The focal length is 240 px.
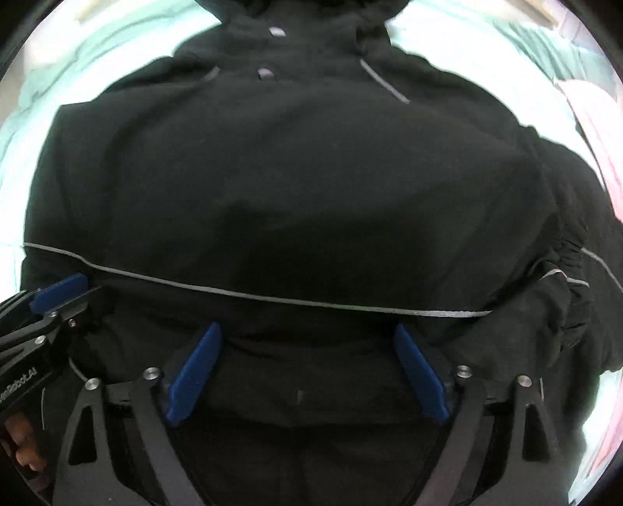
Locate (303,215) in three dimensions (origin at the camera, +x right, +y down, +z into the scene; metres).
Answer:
(-0.004, -0.020, 0.105)

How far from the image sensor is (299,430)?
0.083 meters

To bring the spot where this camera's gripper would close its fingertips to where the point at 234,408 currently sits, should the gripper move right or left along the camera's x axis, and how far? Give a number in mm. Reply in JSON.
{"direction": "left", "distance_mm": 35}

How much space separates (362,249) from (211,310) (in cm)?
7.2

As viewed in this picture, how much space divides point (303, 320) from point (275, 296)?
0.052 ft

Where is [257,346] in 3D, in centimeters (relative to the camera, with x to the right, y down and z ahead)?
(-2.3, 3.8, 9.7)

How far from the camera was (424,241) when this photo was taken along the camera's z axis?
10.2cm

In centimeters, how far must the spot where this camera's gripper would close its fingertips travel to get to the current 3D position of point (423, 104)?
16.9

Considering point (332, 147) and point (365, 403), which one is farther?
point (332, 147)

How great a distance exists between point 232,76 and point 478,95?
21.5 centimetres

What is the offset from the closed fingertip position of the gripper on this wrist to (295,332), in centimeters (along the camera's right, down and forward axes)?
(-0.8, -0.6, -3.1)

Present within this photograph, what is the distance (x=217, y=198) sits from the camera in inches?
4.28

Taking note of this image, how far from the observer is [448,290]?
0.098 metres

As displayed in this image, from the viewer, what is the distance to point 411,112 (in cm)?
12.1

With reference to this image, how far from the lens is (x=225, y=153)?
11.4cm

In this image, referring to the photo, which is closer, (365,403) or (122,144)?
(365,403)

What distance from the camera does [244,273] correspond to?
4.02 inches

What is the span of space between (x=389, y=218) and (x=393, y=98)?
0.091 metres

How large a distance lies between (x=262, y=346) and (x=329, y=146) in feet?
0.334

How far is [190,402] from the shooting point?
66 mm

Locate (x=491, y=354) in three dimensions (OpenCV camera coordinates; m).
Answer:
(0.087, 0.046, 0.085)

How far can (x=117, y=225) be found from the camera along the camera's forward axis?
0.108 meters

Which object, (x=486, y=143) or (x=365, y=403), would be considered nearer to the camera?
(x=365, y=403)

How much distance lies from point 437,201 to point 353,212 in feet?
0.149

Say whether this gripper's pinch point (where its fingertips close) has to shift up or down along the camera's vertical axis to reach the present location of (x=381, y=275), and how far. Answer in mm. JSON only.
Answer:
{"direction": "up", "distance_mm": 29}
